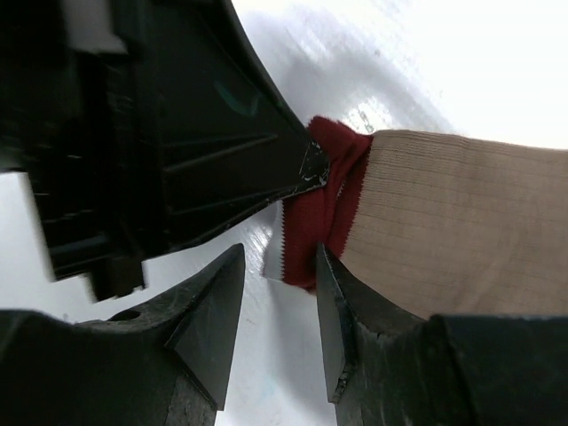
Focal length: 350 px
Which sits in front relative to the camera, pixel (350, 310) or pixel (473, 29)? pixel (350, 310)
What's the depth to pixel (437, 304)? (Unit: m) Digits only. 0.146
How far does the camera sit from pixel (493, 38)? (Unit: m) Digits only. 0.145
Please report the distance between the lens and pixel (487, 122). (Unit: m) Digits only. 0.145
Compute the depth of pixel (350, 74) in camera coordinates. (Unit: m) Digits only. 0.160
